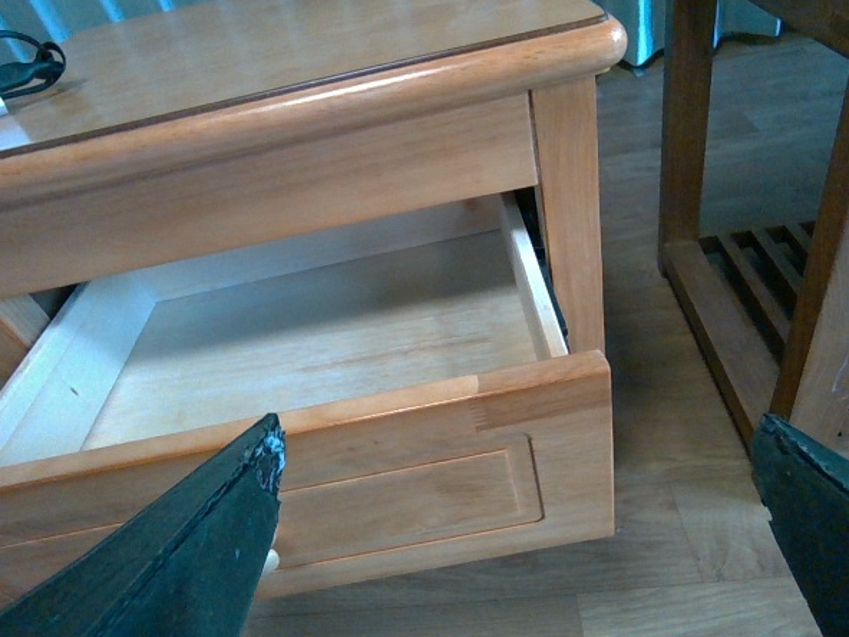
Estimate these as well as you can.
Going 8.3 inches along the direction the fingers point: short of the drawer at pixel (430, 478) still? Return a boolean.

False

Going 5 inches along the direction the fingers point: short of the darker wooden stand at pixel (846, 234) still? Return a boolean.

True

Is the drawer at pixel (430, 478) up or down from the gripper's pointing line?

Down.

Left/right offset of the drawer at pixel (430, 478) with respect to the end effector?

Left: 2.2 centimeters.

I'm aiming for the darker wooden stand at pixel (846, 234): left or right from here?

Right.

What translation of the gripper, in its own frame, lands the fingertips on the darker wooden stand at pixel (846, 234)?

Right: 25.1 centimeters, down: 8.3 centimeters, forward: 27.6 centimeters.

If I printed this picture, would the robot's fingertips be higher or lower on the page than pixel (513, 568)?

Higher.

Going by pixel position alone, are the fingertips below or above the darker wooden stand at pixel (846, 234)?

Below.

